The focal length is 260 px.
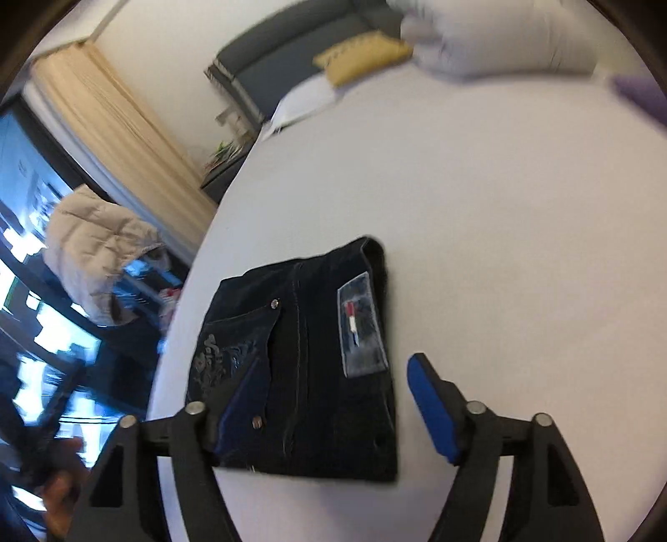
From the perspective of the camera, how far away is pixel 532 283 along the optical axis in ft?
0.642

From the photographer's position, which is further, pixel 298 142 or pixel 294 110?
pixel 294 110

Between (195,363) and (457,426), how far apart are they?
33.9cm

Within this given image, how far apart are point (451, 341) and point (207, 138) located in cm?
227.8

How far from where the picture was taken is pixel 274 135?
3.592 ft

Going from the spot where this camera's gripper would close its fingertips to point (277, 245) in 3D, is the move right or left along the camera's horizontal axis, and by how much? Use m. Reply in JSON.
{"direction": "left", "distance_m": 0.099}

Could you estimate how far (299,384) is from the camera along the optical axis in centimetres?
22.1

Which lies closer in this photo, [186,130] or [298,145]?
[298,145]

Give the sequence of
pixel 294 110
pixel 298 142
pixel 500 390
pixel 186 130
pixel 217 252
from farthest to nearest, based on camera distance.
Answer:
1. pixel 186 130
2. pixel 294 110
3. pixel 298 142
4. pixel 217 252
5. pixel 500 390

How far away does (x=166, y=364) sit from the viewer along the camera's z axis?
432 millimetres

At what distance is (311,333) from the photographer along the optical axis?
0.807 ft

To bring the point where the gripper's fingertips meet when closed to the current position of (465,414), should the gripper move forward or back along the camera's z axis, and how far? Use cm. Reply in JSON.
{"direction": "back", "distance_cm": 5.5}

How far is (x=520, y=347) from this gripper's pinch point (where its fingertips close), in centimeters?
16.2

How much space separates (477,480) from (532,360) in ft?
0.542

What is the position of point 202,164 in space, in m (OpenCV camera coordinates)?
(-1.152, -1.085, 1.824)

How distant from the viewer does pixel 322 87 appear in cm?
104.3

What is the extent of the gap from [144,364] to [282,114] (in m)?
1.653

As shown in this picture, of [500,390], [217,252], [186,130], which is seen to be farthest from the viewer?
[186,130]

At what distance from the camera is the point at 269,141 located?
1.062 metres

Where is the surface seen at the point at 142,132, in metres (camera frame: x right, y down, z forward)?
(-1.392, -1.134, 1.198)

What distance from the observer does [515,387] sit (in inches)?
6.15

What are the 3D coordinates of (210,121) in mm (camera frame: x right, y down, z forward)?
(-1007, -1359, 1573)

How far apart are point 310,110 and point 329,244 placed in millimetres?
1090

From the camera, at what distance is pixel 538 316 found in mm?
177

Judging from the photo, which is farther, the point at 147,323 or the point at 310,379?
the point at 147,323

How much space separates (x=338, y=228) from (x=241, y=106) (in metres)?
1.766

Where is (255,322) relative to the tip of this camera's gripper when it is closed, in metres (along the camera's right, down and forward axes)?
(-0.096, 0.003, 0.165)
